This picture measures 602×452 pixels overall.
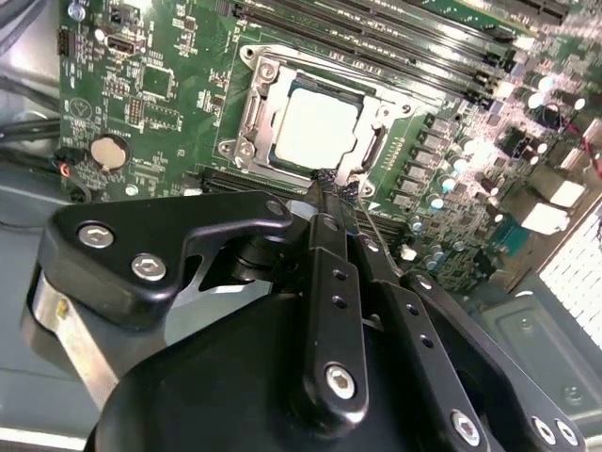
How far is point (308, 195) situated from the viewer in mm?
161

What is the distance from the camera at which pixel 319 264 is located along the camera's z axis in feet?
0.306

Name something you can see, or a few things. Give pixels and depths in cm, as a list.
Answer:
- cpu cover (255, 107): 20.7 cm

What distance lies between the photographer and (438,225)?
0.852 ft

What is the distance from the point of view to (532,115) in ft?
0.717

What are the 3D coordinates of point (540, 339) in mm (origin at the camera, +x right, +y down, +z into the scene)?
(136, 65, 208)

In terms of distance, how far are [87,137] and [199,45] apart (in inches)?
3.50

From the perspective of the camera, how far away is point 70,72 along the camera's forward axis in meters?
0.202

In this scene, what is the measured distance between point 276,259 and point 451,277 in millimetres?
216

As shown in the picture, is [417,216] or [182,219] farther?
[417,216]

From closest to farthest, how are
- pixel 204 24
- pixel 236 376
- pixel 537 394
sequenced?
pixel 236 376 < pixel 537 394 < pixel 204 24

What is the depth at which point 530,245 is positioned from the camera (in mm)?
247

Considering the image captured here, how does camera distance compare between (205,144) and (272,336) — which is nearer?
(272,336)

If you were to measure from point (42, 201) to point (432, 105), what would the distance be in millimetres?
244

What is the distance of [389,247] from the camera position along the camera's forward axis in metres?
0.263

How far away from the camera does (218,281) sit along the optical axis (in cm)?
10.5

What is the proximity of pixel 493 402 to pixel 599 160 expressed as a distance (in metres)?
0.198

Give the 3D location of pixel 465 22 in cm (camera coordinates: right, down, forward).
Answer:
(8.3, -10.1, 18.5)
